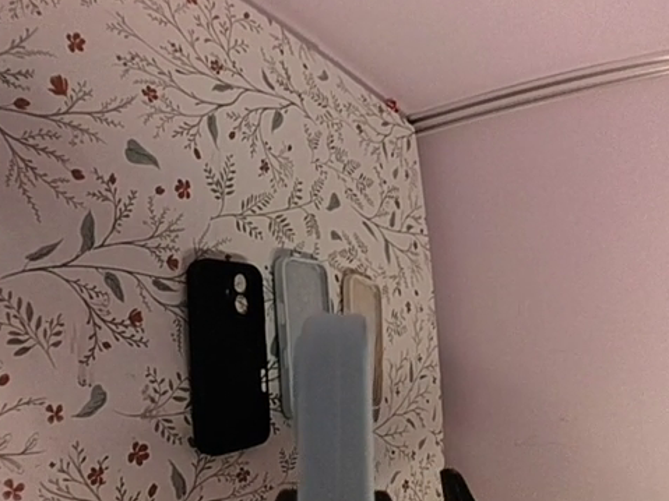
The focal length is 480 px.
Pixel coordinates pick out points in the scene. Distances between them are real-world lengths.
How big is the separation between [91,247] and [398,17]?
0.461 meters

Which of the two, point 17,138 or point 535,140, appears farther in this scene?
point 535,140

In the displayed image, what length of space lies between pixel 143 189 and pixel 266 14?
28.6cm

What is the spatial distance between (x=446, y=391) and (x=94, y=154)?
66.2cm

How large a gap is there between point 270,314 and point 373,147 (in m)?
0.326

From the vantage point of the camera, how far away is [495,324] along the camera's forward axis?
0.737 metres

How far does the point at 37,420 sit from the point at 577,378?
2.298 feet

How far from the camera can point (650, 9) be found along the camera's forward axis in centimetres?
49.5

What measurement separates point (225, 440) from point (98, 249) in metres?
0.173

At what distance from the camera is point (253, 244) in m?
0.418

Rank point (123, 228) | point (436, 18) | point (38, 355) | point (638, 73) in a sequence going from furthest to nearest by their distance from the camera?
1. point (638, 73)
2. point (436, 18)
3. point (123, 228)
4. point (38, 355)

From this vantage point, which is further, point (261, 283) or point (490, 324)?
point (490, 324)

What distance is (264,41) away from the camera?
48.0 centimetres

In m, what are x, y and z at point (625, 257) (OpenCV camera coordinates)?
(0.441, 0.007, 0.633)

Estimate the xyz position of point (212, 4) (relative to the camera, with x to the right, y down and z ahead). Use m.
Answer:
(-0.118, -0.242, 0.416)

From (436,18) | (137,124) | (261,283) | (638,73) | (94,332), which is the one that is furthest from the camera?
(638,73)

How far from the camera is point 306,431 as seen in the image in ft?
0.237

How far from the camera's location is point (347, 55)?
0.621m

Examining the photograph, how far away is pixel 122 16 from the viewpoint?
324mm

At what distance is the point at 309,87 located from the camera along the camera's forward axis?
1.764 feet

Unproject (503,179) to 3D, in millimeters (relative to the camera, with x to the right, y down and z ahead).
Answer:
(281, -120, 756)

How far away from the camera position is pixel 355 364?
7.7cm

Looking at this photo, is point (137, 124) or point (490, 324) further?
point (490, 324)
